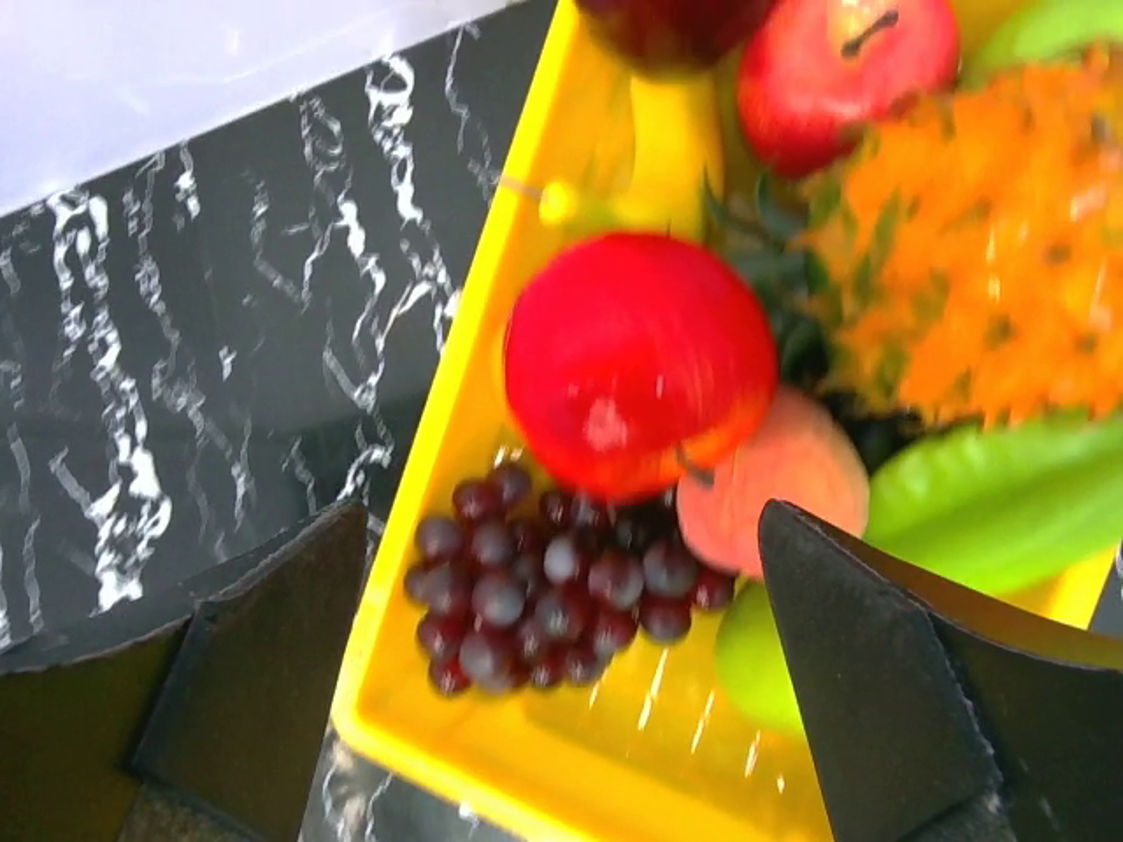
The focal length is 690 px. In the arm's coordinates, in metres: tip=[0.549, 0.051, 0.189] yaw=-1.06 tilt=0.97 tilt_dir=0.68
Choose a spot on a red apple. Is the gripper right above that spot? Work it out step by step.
Red apple: at (843, 71)
Where the gripper would land: (642, 502)
Gap right in the picture ≈ 0.077 m
Gap up in the picture ≈ 0.149 m
Picture right, in the arm's axes = (cos(yaw), sin(yaw)) = (cos(-1.06), sin(-1.06)) = (0.489, -0.872)
Picture up, in the arm's axes = (-sin(yaw), cos(yaw)) = (0.872, 0.489)
Move = gap right × picture right + gap up × picture up = 0.077 × (0.489, -0.872) + 0.149 × (0.872, 0.489) = (0.168, 0.006) m
New position = tip + move = (0.549, 0.051) + (0.168, 0.006) = (0.717, 0.057) m
Distance to move = √(0.168² + 0.006²) = 0.168 m
Lined up (within 0.02 m)? 0.168 ≥ 0.02, so no
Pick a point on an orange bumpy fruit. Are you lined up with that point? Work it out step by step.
Orange bumpy fruit: at (948, 281)
Where the gripper would land: (642, 502)
Gap right in the picture ≈ 0.090 m
Gap up in the picture ≈ 0.057 m
Picture right, in the arm's axes = (cos(yaw), sin(yaw)) = (cos(-1.06), sin(-1.06)) = (0.489, -0.872)
Picture up, in the arm's axes = (-sin(yaw), cos(yaw)) = (0.872, 0.489)
Move = gap right × picture right + gap up × picture up = 0.090 × (0.489, -0.872) + 0.057 × (0.872, 0.489) = (0.094, -0.051) m
New position = tip + move = (0.549, 0.051) + (0.094, -0.051) = (0.643, 0.000) m
Distance to move = √(0.094² + (-0.051)²) = 0.107 m
Lined up (within 0.02 m)? 0.107 ≥ 0.02, so no
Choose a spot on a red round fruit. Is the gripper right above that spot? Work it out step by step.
Red round fruit: at (641, 360)
Where the gripper would land: (642, 502)
Gap right in the picture ≈ 0.014 m
Gap up in the picture ≈ 0.039 m
Picture right, in the arm's axes = (cos(yaw), sin(yaw)) = (cos(-1.06), sin(-1.06)) = (0.489, -0.872)
Picture up, in the arm's axes = (-sin(yaw), cos(yaw)) = (0.872, 0.489)
Move = gap right × picture right + gap up × picture up = 0.014 × (0.489, -0.872) + 0.039 × (0.872, 0.489) = (0.041, 0.007) m
New position = tip + move = (0.549, 0.051) + (0.041, 0.007) = (0.590, 0.058) m
Distance to move = √(0.041² + 0.007²) = 0.042 m
Lined up (within 0.02 m)? 0.042 ≥ 0.02, so no
